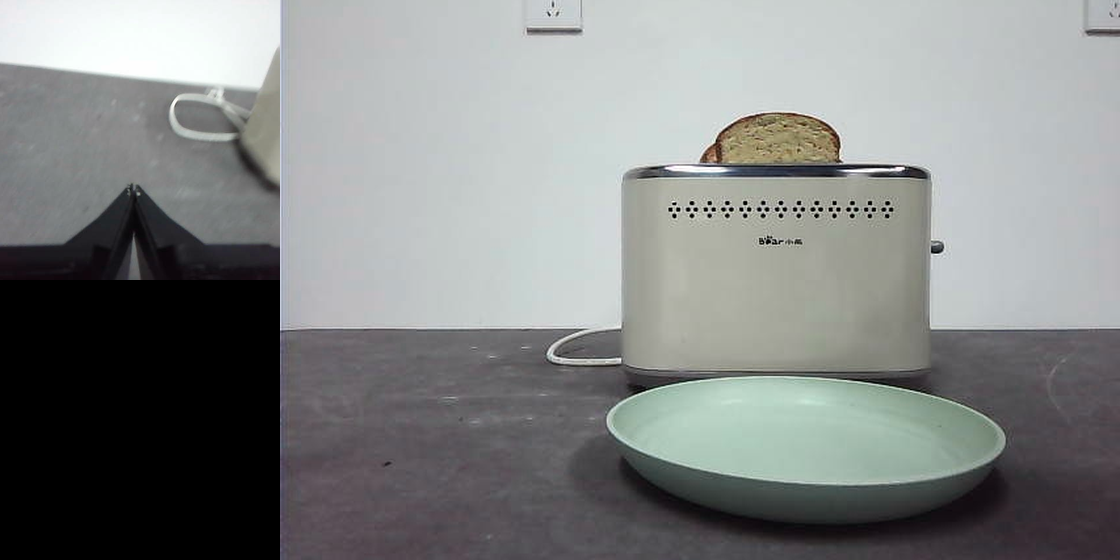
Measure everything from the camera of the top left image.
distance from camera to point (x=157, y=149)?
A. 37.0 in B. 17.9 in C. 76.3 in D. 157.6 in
B

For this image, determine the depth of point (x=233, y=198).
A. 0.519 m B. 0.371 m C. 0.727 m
B

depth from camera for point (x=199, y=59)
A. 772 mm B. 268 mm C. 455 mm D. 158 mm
A

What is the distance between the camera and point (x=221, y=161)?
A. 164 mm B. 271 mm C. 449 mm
C

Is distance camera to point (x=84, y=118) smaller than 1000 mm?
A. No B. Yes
B

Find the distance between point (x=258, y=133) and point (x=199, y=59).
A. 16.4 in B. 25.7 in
A

